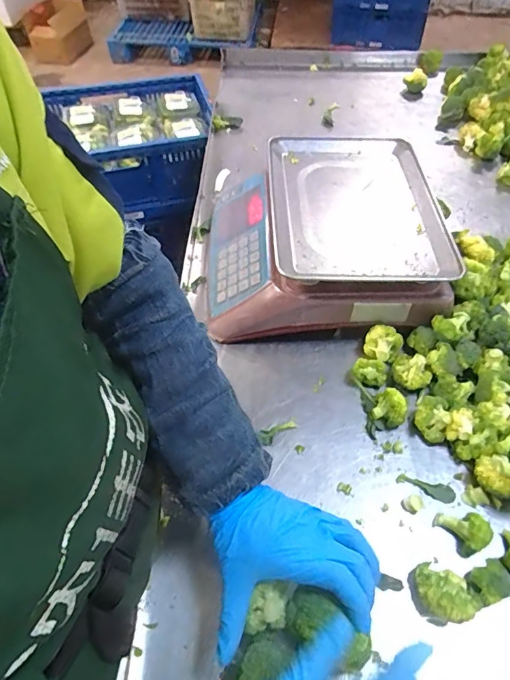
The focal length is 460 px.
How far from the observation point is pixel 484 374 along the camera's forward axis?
0.555m

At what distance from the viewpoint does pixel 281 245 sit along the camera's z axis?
611 mm

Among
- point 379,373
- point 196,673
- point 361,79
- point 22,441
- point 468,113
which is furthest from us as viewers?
point 361,79

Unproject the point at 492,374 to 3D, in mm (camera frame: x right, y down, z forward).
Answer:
(289, 41, 542)

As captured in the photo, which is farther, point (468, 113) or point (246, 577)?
point (468, 113)

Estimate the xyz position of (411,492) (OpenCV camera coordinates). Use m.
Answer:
(0.177, 0.170, 0.514)

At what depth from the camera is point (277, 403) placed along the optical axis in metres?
0.584

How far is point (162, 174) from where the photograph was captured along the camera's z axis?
1273 millimetres

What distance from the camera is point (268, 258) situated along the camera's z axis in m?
0.626

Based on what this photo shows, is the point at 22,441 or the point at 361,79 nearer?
the point at 22,441

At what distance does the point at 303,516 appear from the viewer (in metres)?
0.402

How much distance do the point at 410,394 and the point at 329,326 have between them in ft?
0.451

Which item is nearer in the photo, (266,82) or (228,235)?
(228,235)

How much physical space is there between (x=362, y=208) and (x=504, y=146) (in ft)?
1.651

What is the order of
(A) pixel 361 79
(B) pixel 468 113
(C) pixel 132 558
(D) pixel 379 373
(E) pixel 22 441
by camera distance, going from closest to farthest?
(E) pixel 22 441 → (C) pixel 132 558 → (D) pixel 379 373 → (B) pixel 468 113 → (A) pixel 361 79

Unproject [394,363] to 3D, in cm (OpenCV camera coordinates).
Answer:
(18.4, 3.0, 59.2)

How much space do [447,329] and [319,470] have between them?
0.244 m

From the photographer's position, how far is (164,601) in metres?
0.454

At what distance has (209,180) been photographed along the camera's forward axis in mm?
892

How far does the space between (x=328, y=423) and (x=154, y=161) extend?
38.89 inches

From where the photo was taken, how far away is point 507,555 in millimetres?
458

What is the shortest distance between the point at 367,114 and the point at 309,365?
2.539 ft

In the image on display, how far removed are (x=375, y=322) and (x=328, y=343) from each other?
72 millimetres
